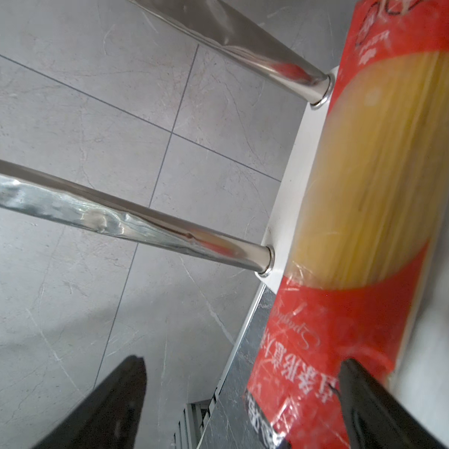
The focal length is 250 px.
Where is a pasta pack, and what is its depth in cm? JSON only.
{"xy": [394, 127], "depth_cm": 11.8}
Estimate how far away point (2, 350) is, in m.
0.362
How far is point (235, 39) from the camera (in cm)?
20.1
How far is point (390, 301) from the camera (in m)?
0.111
